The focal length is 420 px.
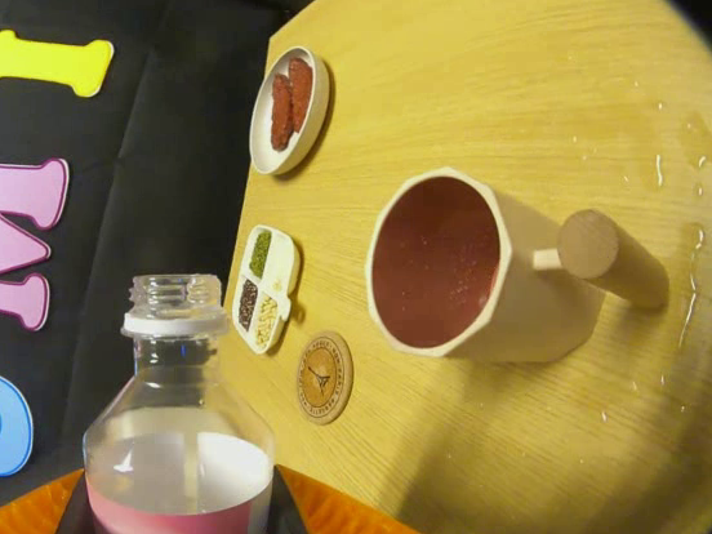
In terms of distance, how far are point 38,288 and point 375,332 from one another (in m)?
0.582

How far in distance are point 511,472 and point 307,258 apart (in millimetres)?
352

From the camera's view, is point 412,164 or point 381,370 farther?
point 412,164

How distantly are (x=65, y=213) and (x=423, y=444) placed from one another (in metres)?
0.681

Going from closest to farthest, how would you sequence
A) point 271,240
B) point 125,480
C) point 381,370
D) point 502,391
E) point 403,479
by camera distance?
point 125,480, point 502,391, point 403,479, point 381,370, point 271,240

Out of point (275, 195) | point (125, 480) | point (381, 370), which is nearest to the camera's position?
point (125, 480)

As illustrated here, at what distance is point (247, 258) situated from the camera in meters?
0.588

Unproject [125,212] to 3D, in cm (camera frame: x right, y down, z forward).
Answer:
(-39.4, -12.0, 65.7)

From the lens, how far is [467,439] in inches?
10.50

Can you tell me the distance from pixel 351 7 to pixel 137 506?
0.686m

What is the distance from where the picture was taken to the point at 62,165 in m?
0.596

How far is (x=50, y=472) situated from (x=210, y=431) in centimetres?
79.4

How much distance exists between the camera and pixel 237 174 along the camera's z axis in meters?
0.773

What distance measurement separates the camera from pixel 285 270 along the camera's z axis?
503 millimetres

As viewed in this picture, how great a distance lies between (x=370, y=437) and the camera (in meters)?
0.337

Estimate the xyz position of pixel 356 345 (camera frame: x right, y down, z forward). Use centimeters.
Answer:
(0.3, 8.2, 39.3)

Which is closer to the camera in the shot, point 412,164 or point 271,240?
point 412,164

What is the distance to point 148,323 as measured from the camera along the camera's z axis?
0.100 metres

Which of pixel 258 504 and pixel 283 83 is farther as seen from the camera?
pixel 283 83

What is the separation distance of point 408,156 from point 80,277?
577 mm

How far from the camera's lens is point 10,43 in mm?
530

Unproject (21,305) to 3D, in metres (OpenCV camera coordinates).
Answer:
(-0.559, 0.066, 0.549)

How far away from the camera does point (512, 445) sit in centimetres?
23.8
